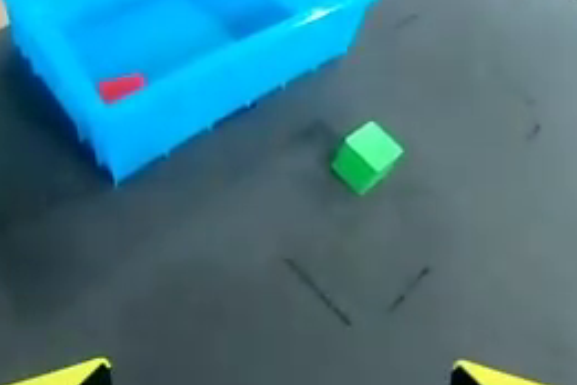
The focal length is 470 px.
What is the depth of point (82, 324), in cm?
22.5
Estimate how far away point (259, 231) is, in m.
0.274
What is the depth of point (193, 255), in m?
0.258
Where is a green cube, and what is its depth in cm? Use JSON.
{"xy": [370, 153], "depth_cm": 28.2}
